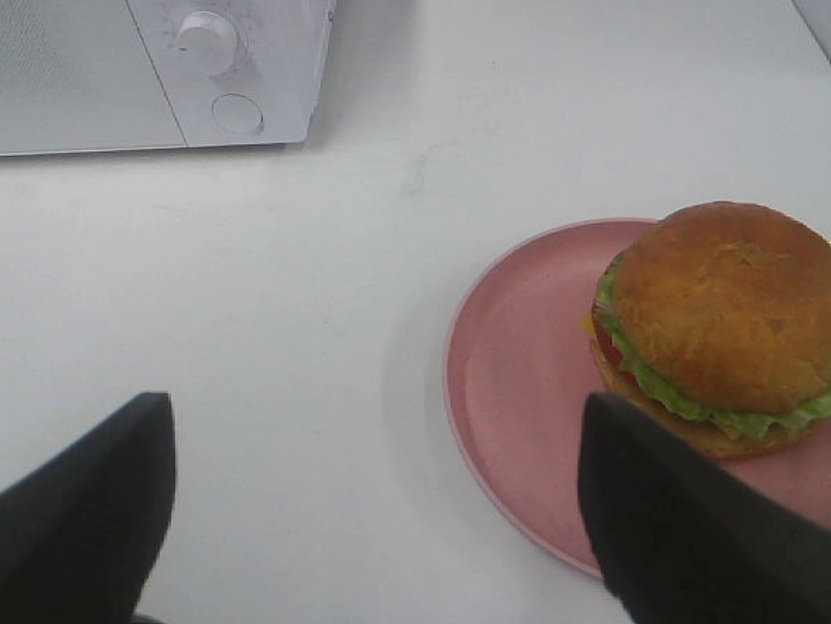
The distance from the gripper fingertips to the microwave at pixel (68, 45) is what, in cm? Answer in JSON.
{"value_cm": 44.6}

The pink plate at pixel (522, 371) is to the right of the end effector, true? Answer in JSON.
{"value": true}

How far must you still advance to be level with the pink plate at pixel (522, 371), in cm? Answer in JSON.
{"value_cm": 23.4}

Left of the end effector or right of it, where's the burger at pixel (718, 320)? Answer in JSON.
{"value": "right"}

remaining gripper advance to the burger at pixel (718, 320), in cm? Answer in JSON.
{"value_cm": 14.8}

